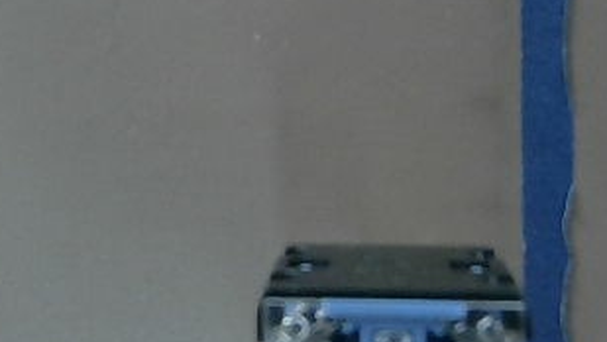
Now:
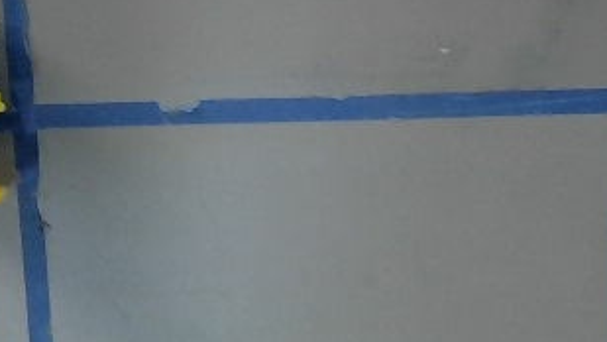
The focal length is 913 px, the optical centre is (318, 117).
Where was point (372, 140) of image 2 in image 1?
out of view
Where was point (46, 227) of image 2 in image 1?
out of view
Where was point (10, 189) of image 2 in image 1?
out of view
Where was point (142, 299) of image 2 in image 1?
out of view
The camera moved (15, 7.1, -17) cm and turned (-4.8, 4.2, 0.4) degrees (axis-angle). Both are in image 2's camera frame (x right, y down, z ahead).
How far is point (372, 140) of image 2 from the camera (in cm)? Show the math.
Same point in image 1: out of view, so can't triangulate
Estimated depth ≈ 35.8 cm
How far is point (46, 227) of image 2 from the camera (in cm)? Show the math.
Same point in image 1: out of view, so can't triangulate
Estimated depth ≈ 37.0 cm
